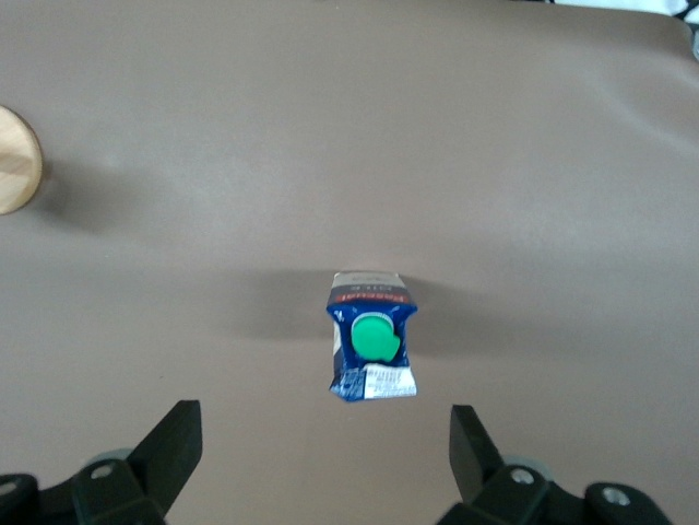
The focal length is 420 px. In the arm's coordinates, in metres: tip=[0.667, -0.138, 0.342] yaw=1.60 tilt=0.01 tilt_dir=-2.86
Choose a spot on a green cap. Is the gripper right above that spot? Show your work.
Green cap: at (375, 341)
Where the gripper would land: (340, 334)
Offset right in the image ≈ 0.026 m
Offset up in the image ≈ -0.004 m
Image right, in the arm's axes = (cos(yaw), sin(yaw)) = (cos(1.60), sin(1.60)) = (-0.029, 1.000)
Image up, in the arm's axes = (-sin(yaw), cos(yaw)) = (-1.000, -0.029)
Move = offset right × image right + offset up × image up = 0.026 × (-0.029, 1.000) + (-0.004) × (-1.000, -0.029) = (0.003, 0.026) m
Goal = tip + move = (0.667, -0.138) + (0.003, 0.026) = (0.670, -0.112) m
Distance to move = √(0.003² + 0.026²) = 0.026 m
Lined up (within 0.02 m)? 0.026 ≥ 0.02, so no
